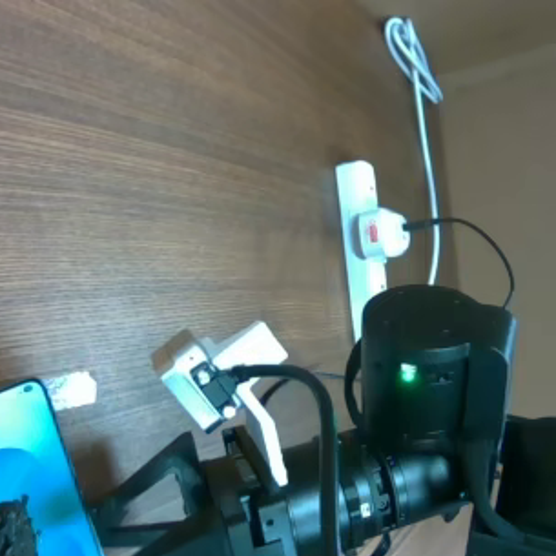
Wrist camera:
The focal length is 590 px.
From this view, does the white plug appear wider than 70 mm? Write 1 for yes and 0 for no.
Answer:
0
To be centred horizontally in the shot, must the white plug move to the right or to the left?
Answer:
left
